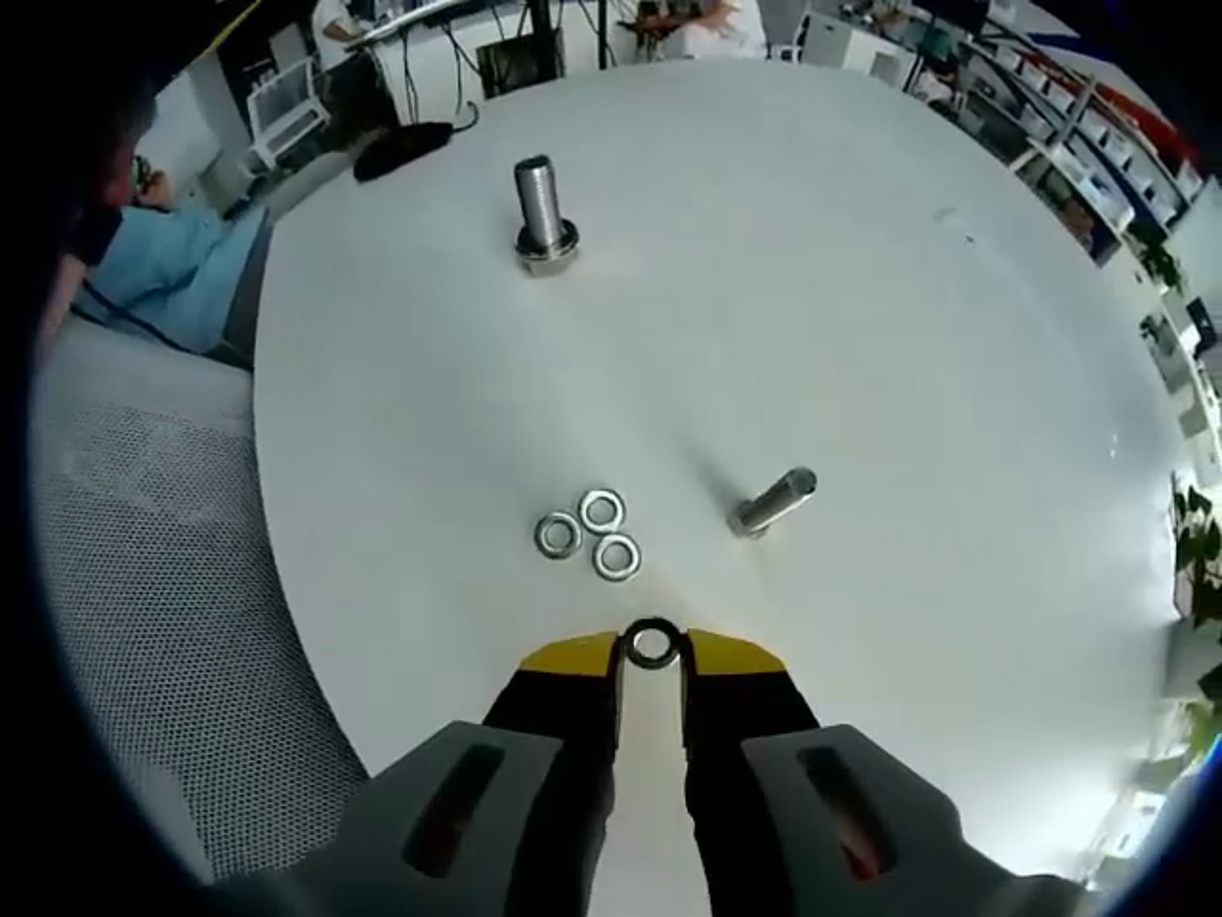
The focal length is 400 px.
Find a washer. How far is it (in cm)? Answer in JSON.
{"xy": [613, 574], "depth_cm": 16.1}
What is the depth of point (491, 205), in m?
0.24
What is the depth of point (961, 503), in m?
0.17
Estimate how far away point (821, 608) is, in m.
0.16
